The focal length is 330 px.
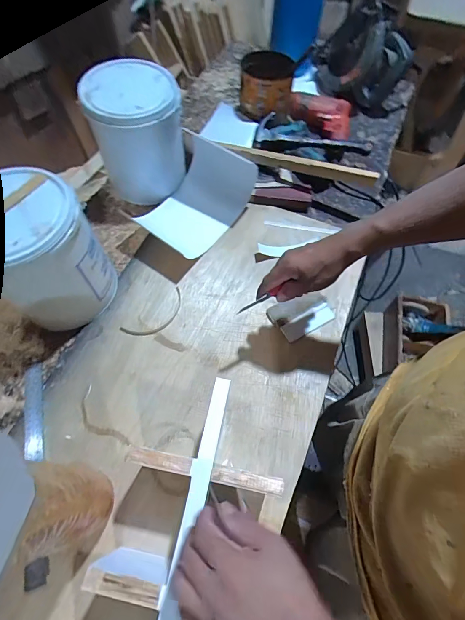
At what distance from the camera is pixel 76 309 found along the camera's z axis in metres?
0.55

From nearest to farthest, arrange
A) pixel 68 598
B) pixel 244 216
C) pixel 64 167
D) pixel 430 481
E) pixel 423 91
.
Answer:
pixel 430 481
pixel 68 598
pixel 244 216
pixel 423 91
pixel 64 167

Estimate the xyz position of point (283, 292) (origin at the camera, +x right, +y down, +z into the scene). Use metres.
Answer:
(0.072, -0.025, 0.463)

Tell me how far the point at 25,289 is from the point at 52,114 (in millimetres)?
873

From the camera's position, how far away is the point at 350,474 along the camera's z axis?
404 millimetres

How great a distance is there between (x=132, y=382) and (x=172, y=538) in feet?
0.76

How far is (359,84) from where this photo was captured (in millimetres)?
812

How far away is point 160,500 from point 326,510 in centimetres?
63.8

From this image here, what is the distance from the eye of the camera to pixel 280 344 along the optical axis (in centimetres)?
58.1

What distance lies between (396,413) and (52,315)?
516mm

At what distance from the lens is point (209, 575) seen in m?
0.26

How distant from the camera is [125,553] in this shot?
0.41 m

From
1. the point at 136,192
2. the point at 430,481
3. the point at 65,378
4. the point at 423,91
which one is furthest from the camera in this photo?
the point at 423,91

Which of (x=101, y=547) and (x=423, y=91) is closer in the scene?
(x=101, y=547)

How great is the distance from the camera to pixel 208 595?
0.830ft

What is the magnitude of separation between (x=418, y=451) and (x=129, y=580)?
29.3cm

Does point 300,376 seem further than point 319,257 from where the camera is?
Yes

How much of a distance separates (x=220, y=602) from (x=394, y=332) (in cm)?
104.5

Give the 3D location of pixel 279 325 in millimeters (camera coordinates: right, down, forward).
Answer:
(84, 28, 593)

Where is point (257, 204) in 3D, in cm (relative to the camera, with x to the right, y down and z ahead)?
(5.6, -23.6, 73.5)

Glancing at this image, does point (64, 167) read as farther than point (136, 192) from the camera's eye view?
Yes

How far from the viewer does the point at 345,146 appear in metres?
0.77

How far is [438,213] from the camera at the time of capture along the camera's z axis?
0.36m
